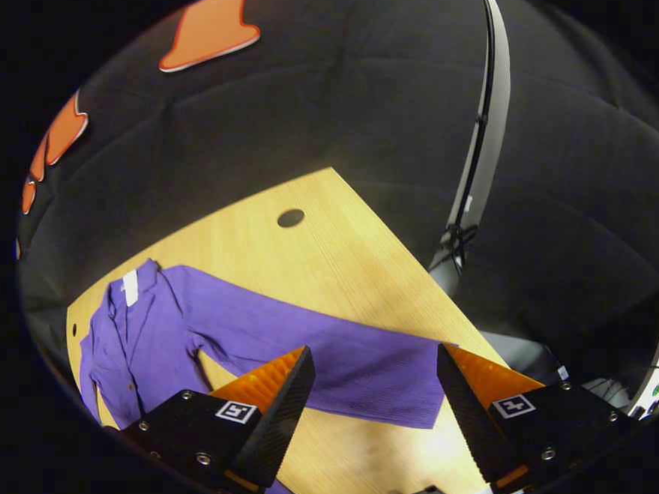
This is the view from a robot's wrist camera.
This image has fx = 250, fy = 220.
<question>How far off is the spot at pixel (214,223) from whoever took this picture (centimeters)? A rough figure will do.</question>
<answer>about 50 cm</answer>
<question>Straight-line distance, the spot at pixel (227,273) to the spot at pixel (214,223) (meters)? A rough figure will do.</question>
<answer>about 0.18 m</answer>
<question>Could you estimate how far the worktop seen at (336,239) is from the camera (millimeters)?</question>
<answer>about 388 mm</answer>
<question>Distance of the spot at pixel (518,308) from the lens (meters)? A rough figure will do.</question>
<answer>about 0.67 m</answer>
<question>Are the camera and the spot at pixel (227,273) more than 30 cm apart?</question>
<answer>yes</answer>
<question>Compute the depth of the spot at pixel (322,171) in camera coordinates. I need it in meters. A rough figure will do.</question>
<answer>about 0.55 m</answer>
